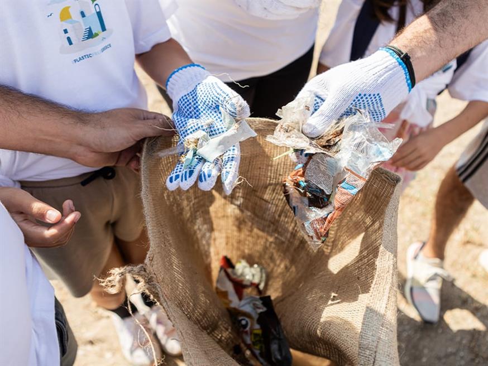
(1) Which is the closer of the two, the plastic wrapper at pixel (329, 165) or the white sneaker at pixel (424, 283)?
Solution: The plastic wrapper
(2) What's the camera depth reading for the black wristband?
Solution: Around 1070 mm
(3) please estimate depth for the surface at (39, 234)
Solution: Around 965 mm
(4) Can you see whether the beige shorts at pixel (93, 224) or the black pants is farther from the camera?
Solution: The black pants
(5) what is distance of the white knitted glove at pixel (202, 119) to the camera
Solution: Around 1039 mm
